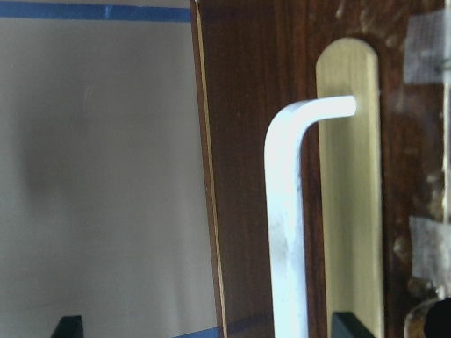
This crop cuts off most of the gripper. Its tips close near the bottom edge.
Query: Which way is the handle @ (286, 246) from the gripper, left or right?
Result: Should be right.
